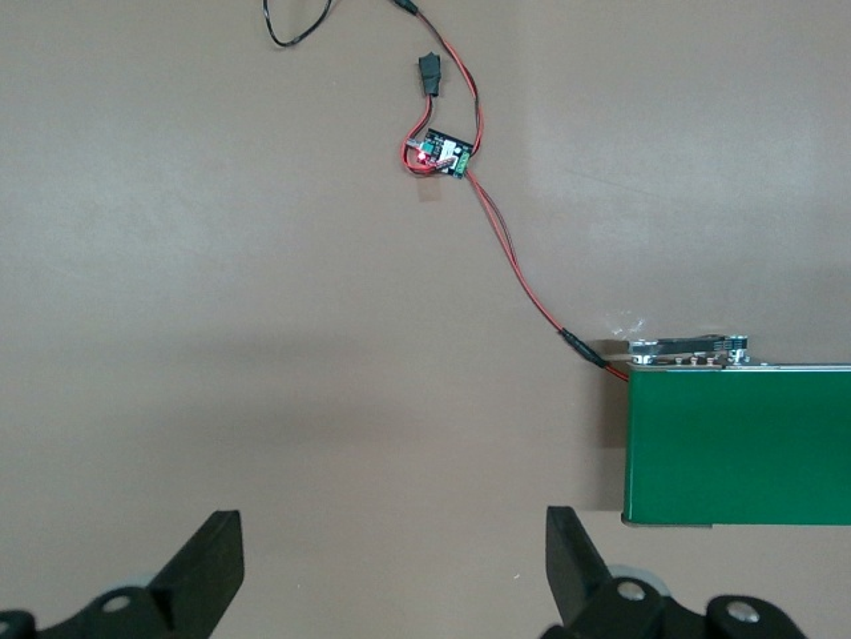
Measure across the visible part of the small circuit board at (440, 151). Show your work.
True size ~ 5.1 cm
Edge pixels: (420, 144), (467, 162)
Size in the image = sqrt((467 - 420)**2 + (162 - 144)**2) = 50 px
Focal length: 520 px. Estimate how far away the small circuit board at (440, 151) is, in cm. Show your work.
Distance from the camera = focal length * true size / size in the image = 520 * 5.1 / 50 = 53.0 cm
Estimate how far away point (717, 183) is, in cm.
51.5
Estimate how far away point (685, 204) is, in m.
0.519
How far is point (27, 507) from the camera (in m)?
0.594
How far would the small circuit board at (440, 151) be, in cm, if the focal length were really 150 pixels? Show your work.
Distance from the camera = focal length * true size / size in the image = 150 * 5.1 / 50 = 15.3 cm
